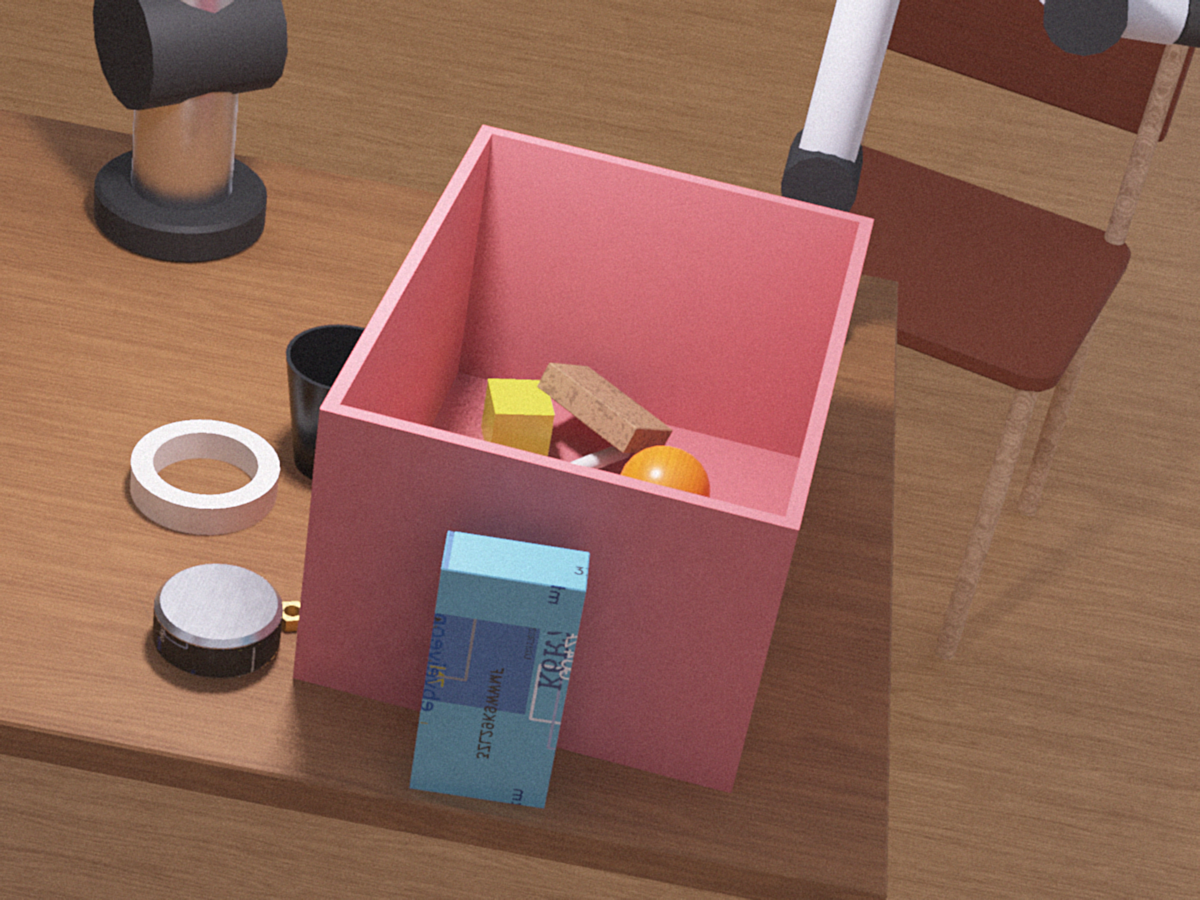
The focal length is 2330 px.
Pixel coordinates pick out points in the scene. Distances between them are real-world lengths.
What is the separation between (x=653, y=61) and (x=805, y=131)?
2541mm

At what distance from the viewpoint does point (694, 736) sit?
1.502m

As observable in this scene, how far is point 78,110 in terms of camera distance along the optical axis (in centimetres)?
389.6

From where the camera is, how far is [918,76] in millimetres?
4500

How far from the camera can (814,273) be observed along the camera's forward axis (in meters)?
1.745

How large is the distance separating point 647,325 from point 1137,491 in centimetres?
183.5

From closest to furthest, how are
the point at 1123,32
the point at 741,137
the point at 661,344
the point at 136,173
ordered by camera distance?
1. the point at 1123,32
2. the point at 661,344
3. the point at 136,173
4. the point at 741,137

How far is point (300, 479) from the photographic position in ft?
5.652

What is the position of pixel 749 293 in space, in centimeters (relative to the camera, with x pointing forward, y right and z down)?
(176.6, 11.3, -11.9)

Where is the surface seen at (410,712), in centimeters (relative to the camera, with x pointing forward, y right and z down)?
(153.8, -12.5, 17.3)

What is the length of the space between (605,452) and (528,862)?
39.41 inches

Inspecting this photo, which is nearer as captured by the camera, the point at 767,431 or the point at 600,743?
the point at 600,743

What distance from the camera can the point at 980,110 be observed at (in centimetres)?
442.1

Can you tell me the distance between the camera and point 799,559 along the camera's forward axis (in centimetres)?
173.7

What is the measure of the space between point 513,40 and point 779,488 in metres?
2.694

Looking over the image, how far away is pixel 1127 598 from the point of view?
10.644 feet

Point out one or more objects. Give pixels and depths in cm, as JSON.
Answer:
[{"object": "box", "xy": [603, 408], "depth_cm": 174.7}]

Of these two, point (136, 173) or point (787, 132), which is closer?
point (136, 173)
